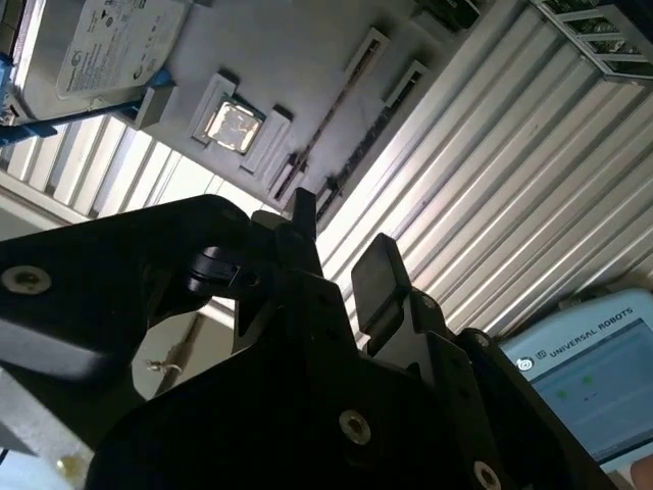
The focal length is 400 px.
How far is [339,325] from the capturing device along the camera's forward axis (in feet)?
0.276

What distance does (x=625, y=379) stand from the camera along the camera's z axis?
0.390 metres

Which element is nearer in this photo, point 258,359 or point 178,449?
point 178,449

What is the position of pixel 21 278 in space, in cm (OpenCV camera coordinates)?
(-5.0, 0.6, 6.6)

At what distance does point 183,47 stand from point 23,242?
264mm

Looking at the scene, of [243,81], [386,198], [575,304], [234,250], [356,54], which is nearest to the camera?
[234,250]

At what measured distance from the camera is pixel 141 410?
6.0cm

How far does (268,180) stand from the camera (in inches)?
12.99

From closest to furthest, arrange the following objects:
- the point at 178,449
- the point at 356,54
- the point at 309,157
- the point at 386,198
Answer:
1. the point at 178,449
2. the point at 356,54
3. the point at 309,157
4. the point at 386,198

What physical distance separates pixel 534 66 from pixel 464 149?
75 millimetres

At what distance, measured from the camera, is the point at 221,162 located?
0.326 meters

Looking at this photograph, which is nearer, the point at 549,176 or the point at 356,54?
the point at 356,54

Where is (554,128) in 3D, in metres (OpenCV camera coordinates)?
(0.181, -0.092, 0.317)

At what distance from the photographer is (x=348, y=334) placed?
0.271 feet

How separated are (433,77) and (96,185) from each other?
0.293m

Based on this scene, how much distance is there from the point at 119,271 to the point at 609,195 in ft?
1.278

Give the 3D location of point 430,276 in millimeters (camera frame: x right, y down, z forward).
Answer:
(98, 30, 381)

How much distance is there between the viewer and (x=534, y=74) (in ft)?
0.983

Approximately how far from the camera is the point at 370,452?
0.200 feet

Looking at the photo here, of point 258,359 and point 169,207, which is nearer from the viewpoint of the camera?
point 258,359

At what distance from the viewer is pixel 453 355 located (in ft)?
0.303

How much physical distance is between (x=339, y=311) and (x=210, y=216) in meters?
0.042

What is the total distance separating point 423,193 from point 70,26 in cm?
26.4
